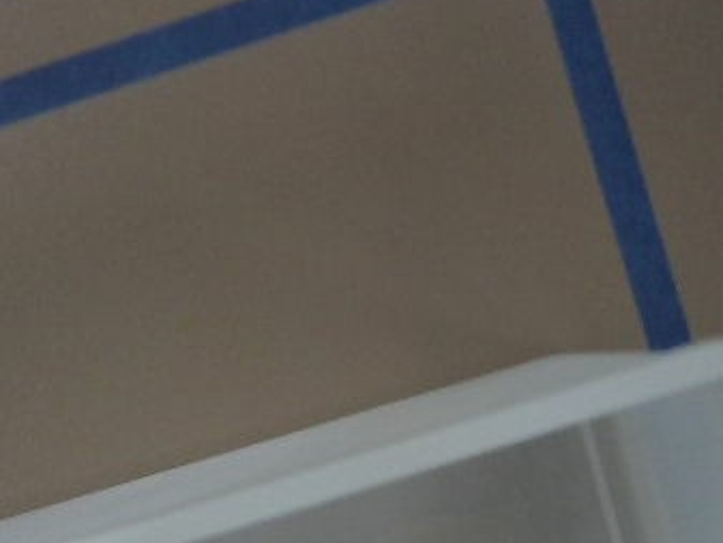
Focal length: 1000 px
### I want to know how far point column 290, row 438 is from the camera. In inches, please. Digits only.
8.8

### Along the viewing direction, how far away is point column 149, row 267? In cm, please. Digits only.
22.8

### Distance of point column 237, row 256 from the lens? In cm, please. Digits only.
22.8

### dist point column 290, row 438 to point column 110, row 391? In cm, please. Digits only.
4.3

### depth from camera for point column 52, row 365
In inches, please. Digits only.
9.0

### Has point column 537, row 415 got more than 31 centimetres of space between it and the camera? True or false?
False

